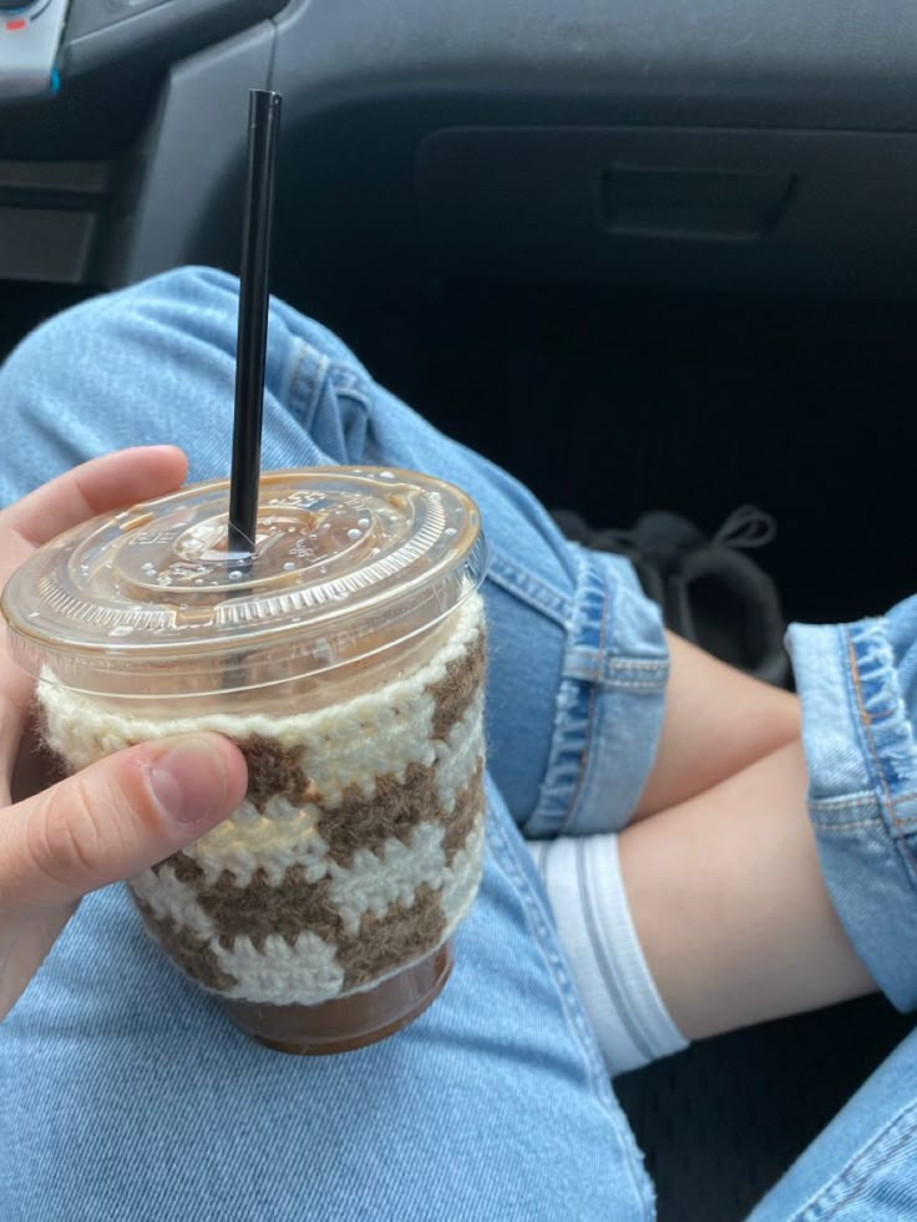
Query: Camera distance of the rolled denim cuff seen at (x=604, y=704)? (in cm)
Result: 53
